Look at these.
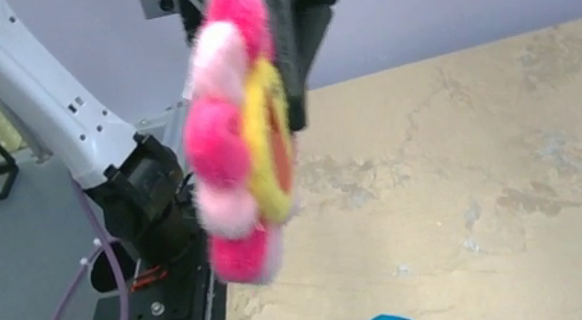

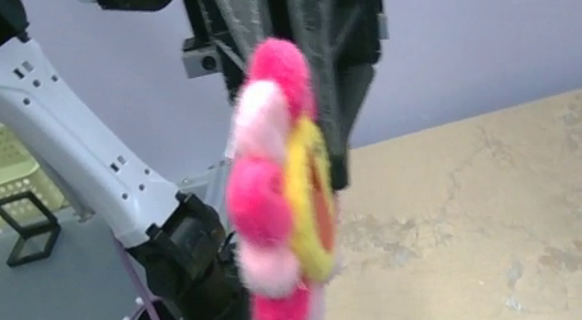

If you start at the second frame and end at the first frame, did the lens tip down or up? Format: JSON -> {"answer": "down"}
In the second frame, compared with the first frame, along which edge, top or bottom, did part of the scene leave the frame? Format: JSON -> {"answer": "bottom"}
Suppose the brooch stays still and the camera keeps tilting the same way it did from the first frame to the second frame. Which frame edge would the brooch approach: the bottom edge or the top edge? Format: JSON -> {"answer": "the bottom edge"}
